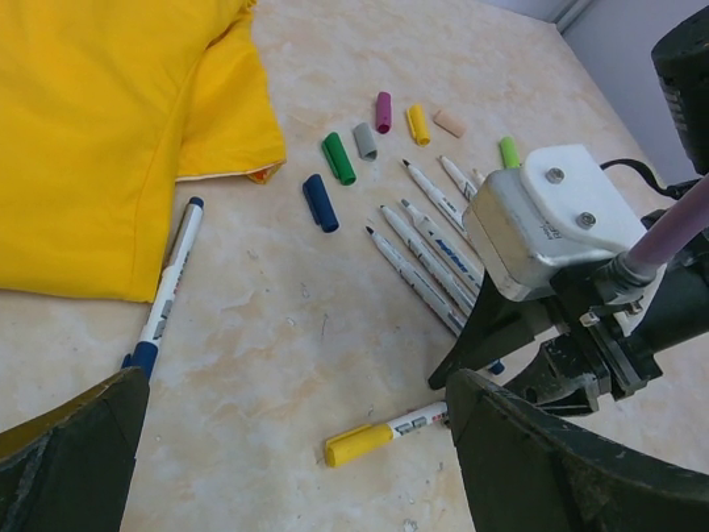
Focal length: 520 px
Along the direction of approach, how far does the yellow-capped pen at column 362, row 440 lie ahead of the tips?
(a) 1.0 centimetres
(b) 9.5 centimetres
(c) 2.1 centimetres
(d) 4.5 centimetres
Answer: (d)
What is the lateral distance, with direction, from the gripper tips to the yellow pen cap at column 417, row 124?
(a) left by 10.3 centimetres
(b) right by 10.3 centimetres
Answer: (b)
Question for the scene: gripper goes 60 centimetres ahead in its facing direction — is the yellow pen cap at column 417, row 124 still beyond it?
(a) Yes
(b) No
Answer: (b)
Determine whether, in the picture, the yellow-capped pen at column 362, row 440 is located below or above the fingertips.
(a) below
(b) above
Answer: (a)
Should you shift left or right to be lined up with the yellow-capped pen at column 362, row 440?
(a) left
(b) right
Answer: (b)
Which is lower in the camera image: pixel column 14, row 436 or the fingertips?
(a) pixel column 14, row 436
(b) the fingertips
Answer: (a)
